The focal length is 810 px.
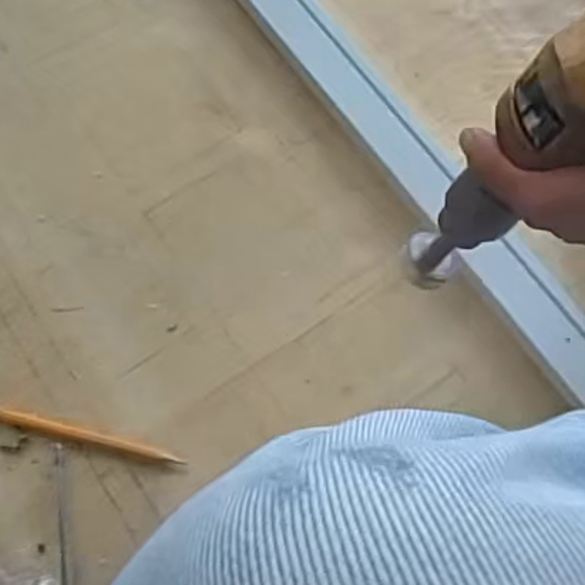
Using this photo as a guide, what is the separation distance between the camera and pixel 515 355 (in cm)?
57.8

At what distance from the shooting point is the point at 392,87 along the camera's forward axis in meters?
0.657

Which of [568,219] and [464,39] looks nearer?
[568,219]

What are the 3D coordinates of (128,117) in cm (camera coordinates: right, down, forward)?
(-13.1, -14.0, 65.2)

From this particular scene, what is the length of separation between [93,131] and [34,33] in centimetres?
10.8

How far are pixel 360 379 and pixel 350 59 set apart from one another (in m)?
0.268

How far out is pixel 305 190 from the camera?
62.9cm

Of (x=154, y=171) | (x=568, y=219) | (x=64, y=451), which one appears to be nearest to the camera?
(x=568, y=219)

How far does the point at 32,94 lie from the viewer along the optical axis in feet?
2.157

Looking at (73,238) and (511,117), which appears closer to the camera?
(511,117)

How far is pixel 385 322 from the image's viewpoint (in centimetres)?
59.5

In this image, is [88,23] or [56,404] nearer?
[56,404]

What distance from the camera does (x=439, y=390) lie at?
57.4 cm

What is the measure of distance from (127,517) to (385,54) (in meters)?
0.411

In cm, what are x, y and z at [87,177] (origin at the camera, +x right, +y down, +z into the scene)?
(-15.7, -8.8, 62.5)

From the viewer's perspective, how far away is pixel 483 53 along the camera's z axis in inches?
26.66

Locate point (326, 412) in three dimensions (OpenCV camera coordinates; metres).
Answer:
(0.024, 0.083, 0.567)

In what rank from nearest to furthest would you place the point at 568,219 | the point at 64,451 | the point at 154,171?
the point at 568,219
the point at 64,451
the point at 154,171

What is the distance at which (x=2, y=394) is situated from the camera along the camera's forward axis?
56.2 cm

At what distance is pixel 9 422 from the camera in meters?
0.556

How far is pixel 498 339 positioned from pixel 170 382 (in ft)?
0.778

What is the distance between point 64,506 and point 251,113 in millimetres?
327

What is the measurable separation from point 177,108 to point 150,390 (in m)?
0.233
